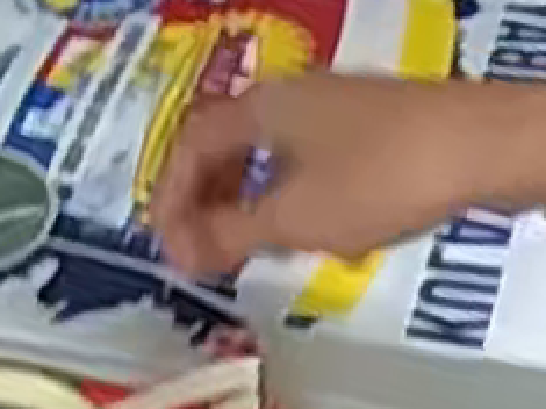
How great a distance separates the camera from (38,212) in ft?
2.646

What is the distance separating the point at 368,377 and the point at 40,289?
0.540 ft

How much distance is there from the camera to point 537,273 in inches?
28.66

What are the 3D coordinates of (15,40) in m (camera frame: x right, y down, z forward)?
(-0.138, -0.088, 0.887)

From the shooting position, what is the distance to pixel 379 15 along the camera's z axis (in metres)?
0.887

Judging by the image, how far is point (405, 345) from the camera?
736 millimetres

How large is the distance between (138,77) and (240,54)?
55 mm

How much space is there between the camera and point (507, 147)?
0.524m

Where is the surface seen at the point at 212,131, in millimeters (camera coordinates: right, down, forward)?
(-21, -25, 572)

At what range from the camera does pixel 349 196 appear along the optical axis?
0.544m

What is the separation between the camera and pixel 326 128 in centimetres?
54.8

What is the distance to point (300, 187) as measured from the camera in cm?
54.9

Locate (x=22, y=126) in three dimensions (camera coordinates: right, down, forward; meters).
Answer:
(-0.127, -0.039, 0.842)

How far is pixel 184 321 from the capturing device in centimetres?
74.5

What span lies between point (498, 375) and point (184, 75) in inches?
9.72
